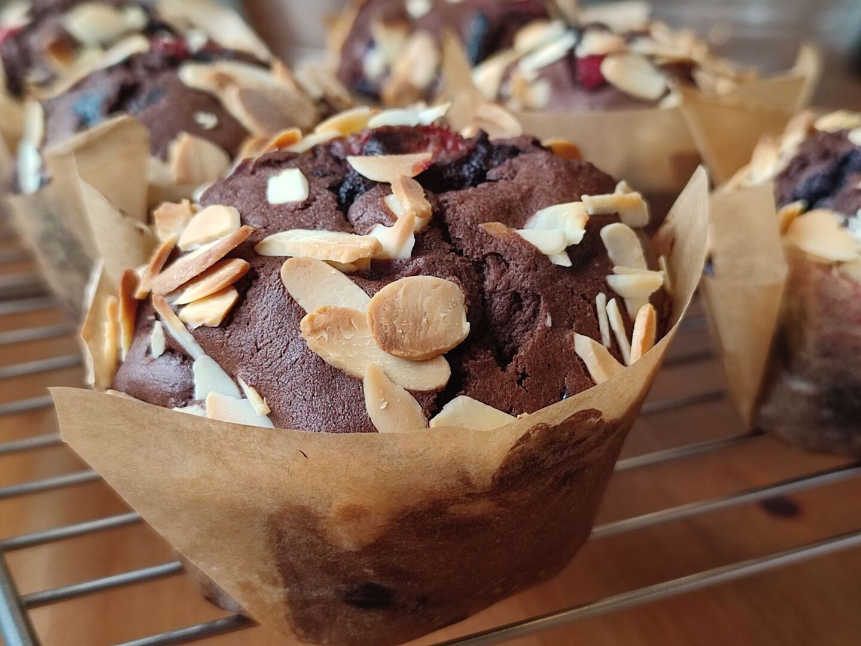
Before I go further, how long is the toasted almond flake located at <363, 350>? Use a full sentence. In real life, the toasted almond flake located at <363, 350> is about 2.0 centimetres long.
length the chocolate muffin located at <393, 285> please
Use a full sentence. The physical length of the chocolate muffin located at <393, 285> comes to roughly 7.3 centimetres.
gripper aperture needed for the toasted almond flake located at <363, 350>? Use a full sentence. Measured across, the toasted almond flake located at <363, 350> comes to 0.8 centimetres.
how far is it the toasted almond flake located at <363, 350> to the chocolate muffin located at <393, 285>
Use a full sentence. A straight line from the toasted almond flake located at <363, 350> to the chocolate muffin located at <393, 285> would be 0.9 centimetres long.
